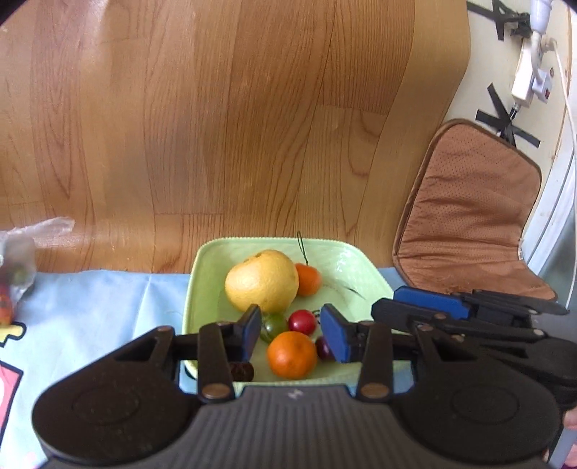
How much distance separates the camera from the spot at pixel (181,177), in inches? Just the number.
11.0
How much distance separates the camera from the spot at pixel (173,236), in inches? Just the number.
12.3
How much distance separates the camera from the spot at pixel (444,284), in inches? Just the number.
13.1
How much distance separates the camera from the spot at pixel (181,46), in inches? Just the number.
7.4
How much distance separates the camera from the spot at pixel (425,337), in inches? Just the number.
3.4
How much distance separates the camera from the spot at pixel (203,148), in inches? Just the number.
10.4
